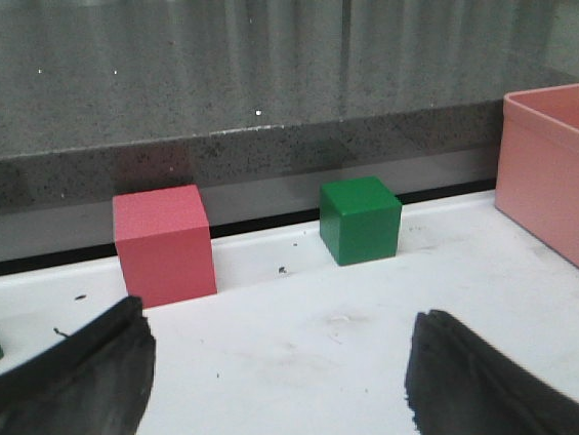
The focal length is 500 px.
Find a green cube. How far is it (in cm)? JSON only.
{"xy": [359, 209], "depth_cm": 36.6}
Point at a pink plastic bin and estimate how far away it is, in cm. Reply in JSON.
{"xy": [557, 180], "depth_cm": 37.4}
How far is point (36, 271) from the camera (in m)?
0.384
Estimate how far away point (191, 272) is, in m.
0.342
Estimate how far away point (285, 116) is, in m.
0.399
